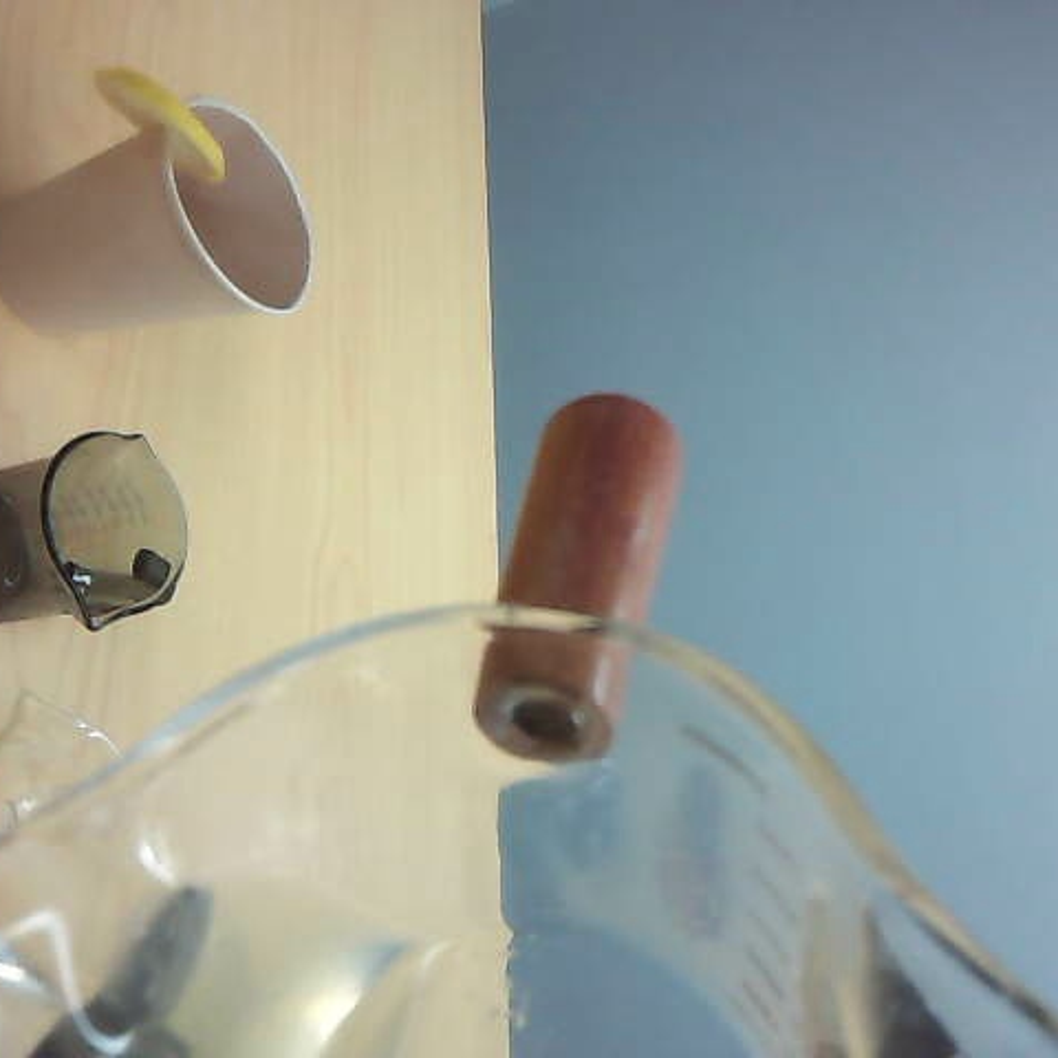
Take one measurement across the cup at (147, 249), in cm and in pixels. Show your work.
Actual size ~ 6.3 cm
Edge pixels: (138, 136), (154, 320)
Apparent size = sqrt((154 - 138)**2 + (320 - 136)**2) = 185 px
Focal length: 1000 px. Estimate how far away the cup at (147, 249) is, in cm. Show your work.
Depth = focal length * actual size / apparent size = 1000 * 6.3 / 185 = 34.1 cm
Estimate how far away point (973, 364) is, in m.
0.771
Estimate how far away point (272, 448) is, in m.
0.503
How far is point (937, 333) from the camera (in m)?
0.782
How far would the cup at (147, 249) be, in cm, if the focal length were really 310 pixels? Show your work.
Depth = focal length * actual size / apparent size = 310 * 6.3 / 185 = 10.6 cm
